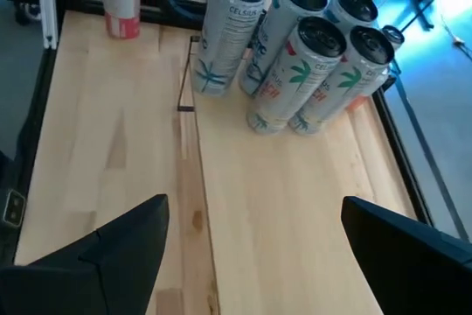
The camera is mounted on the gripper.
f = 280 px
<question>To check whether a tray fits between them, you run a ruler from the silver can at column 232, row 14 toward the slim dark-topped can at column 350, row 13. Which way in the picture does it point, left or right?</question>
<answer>right</answer>
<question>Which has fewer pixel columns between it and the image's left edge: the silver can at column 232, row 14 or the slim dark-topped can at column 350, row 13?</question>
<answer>the silver can</answer>
